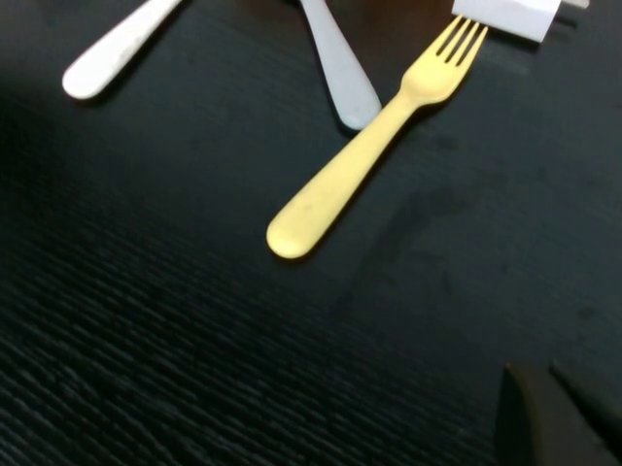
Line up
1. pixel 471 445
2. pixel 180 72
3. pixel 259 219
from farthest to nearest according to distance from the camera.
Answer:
1. pixel 180 72
2. pixel 259 219
3. pixel 471 445

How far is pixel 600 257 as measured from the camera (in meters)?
0.28

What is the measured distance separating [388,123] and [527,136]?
7.3 centimetres

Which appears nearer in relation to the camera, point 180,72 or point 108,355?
point 108,355

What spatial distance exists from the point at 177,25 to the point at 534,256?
0.23 metres

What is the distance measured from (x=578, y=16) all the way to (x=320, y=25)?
5.88 inches

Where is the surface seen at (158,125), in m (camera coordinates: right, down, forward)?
(-0.078, -0.063, 0.309)

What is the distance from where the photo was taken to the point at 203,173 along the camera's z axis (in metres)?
0.30

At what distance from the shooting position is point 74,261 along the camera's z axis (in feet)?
0.91

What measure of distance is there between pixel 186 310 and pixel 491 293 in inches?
5.49

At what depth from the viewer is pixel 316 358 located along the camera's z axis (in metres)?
0.26

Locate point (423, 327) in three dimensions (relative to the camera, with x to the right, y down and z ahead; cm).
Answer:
(5.1, 3.7, 26.5)

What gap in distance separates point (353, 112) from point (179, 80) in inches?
3.78

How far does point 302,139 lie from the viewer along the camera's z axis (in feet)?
1.00

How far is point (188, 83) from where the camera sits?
1.050 ft

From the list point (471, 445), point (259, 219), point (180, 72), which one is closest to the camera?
point (471, 445)

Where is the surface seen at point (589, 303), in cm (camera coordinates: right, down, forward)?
(12.7, 2.6, 27.0)

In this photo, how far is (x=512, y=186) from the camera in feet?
0.97

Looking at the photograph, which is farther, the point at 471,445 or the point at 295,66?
the point at 295,66

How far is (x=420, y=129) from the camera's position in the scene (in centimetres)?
30.9

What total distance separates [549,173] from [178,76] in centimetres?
20.1

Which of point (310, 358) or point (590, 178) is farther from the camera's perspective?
point (590, 178)

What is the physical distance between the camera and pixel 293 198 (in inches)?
11.29
